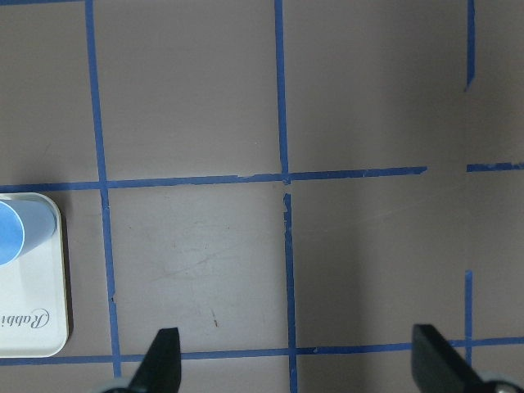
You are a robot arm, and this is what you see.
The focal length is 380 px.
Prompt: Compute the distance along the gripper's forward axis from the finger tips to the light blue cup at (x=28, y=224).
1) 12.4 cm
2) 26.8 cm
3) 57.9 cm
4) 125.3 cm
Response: 2)

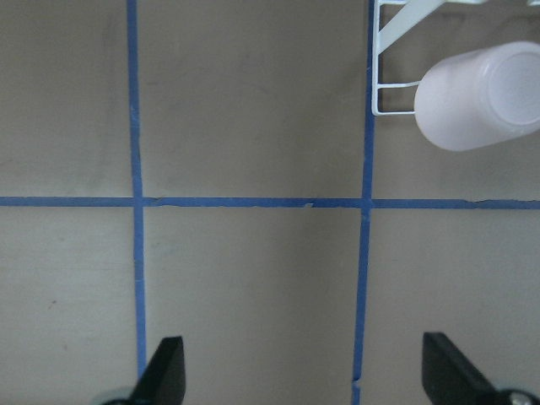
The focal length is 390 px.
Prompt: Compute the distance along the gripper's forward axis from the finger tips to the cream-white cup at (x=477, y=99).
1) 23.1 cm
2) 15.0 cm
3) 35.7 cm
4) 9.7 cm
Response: 4)

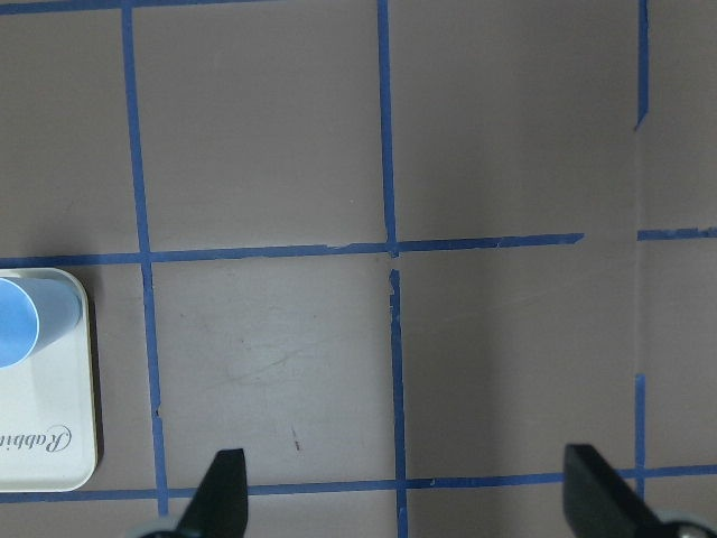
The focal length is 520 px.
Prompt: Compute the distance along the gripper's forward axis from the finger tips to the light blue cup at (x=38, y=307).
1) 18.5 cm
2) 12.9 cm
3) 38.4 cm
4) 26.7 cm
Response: 4)

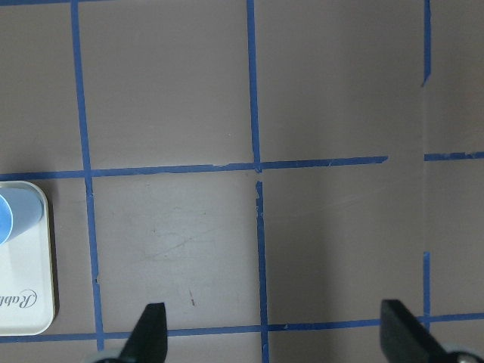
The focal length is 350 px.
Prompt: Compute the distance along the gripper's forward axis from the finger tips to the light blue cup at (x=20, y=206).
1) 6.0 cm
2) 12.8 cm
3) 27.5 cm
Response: 3)

